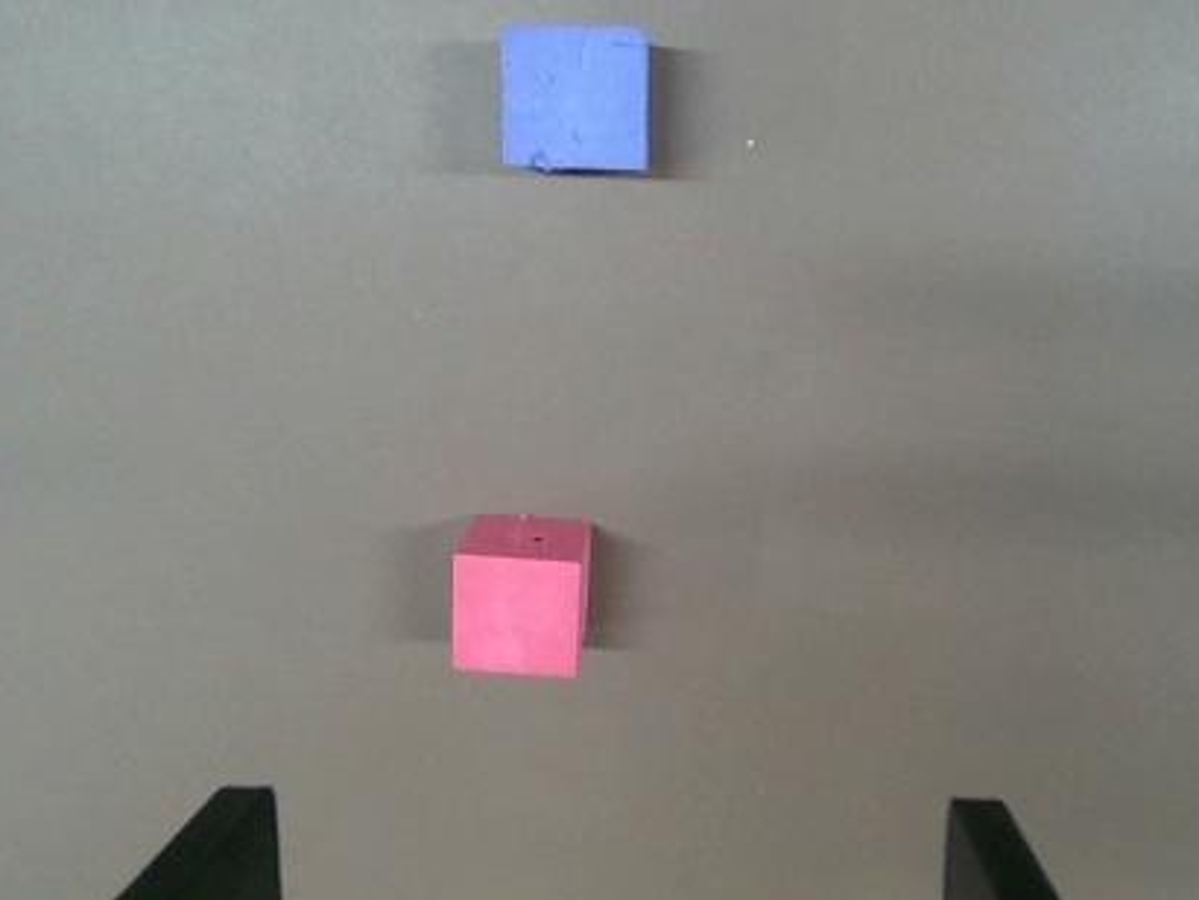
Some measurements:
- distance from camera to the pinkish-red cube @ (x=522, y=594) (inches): 21
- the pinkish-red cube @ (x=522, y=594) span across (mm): 65
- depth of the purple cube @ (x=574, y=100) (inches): 19
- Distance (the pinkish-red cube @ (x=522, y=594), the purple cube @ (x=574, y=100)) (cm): 23
